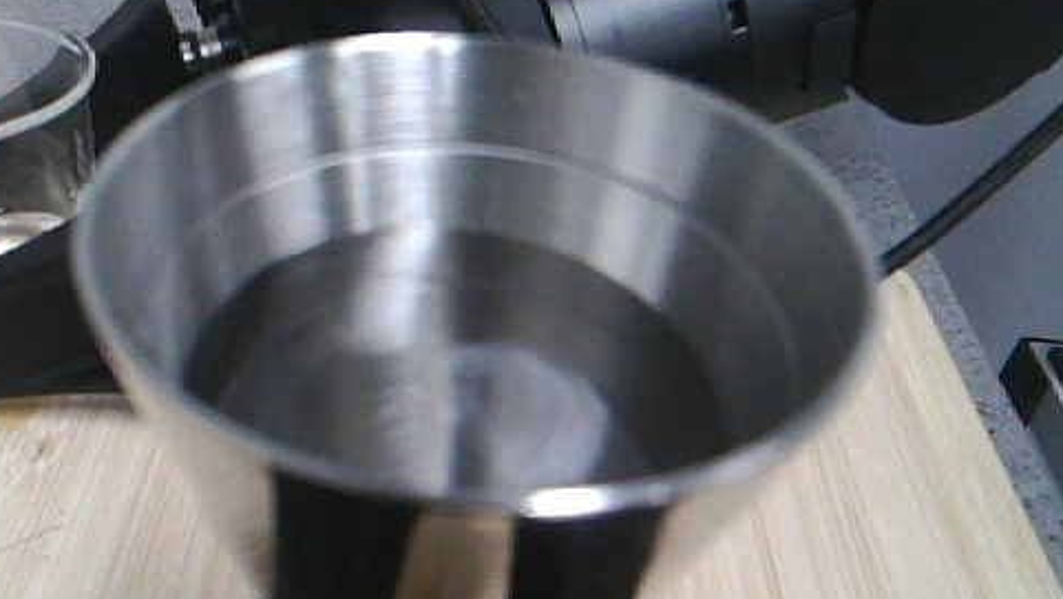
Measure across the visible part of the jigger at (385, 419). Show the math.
True span ≈ 3.6 cm
Endpoints: (87, 308), (702, 539)
Span in pixels = √((702 − 87)² + (539 − 308)²) = 657 px
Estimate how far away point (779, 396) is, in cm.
7.3
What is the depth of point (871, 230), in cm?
34.7
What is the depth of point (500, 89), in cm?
8.2
